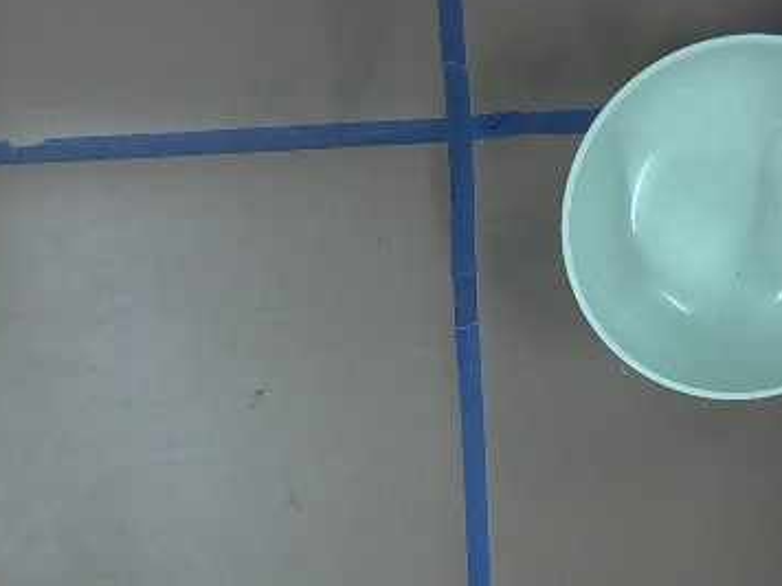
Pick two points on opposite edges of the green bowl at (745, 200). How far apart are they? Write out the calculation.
Real size ≈ 13.5 cm
Edges: (744, 36), (744, 398)
Size in pixels = 398 − 36 = 362 px
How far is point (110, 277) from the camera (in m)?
0.442
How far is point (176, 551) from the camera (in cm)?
46.9
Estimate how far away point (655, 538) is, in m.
0.464
